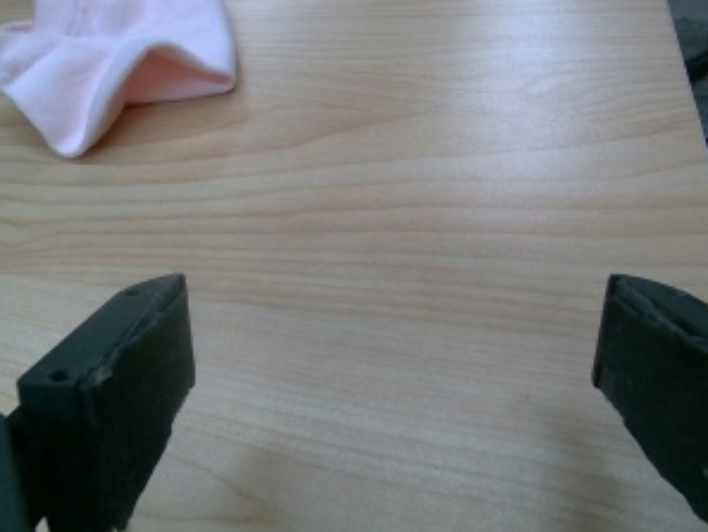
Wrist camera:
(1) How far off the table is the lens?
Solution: The camera is at 0.112 metres.
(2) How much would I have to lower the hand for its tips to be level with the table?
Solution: The drop is 0.018 metres.
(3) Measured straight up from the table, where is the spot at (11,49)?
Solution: It's 0.024 metres up.
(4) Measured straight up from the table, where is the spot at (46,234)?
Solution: It's 0.000 metres up.
